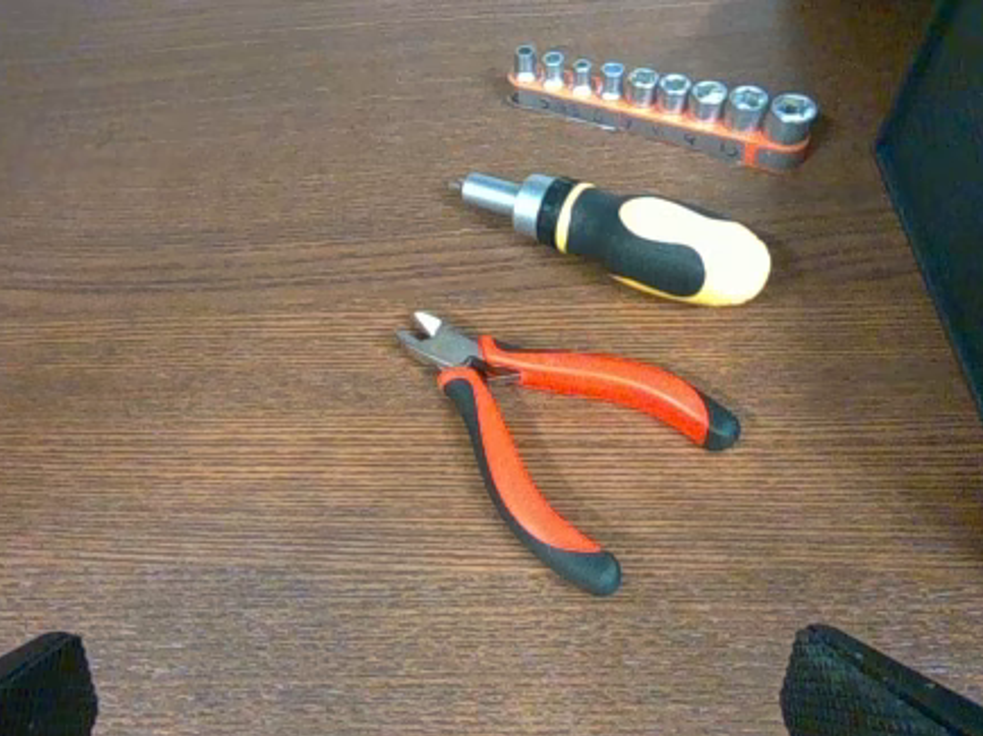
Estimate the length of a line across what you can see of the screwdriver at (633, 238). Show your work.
Actual size ≈ 11.2 cm
Edge pixels: (462, 181), (765, 282)
Apparent size = sqrt((765 - 462)^2 + (282 - 181)^2) = 319 px
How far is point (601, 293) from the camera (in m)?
0.254
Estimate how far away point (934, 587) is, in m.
0.190
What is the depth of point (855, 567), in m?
0.195
